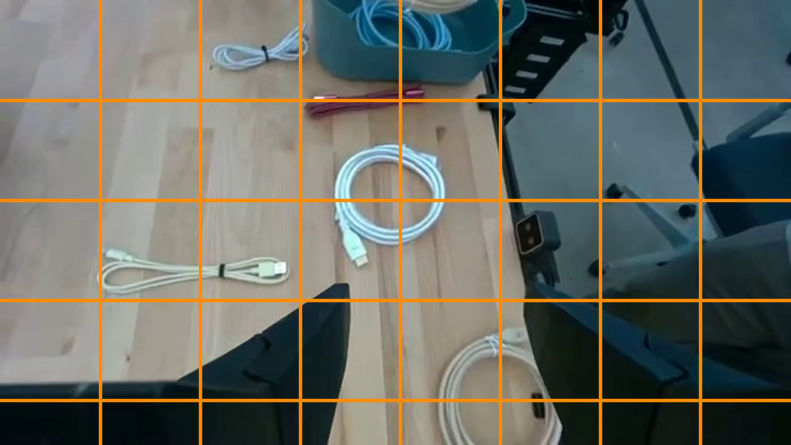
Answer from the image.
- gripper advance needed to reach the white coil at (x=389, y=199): 14.8 in.
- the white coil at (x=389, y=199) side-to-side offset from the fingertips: Left: 0.9 in.
